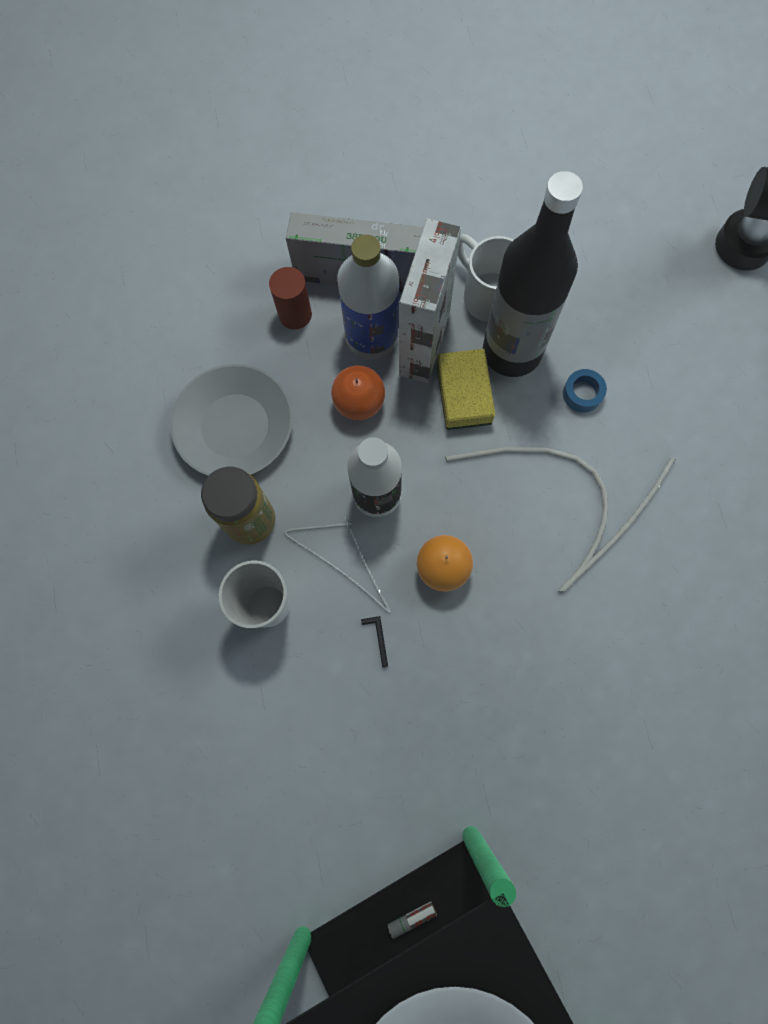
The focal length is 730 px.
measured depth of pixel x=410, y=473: 88 cm
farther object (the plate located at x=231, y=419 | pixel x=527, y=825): The plate located at x=231, y=419
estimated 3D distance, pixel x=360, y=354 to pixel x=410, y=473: 17 cm
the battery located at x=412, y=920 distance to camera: 74 cm
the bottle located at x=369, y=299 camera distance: 80 cm
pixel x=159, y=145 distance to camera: 101 cm
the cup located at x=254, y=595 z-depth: 85 cm
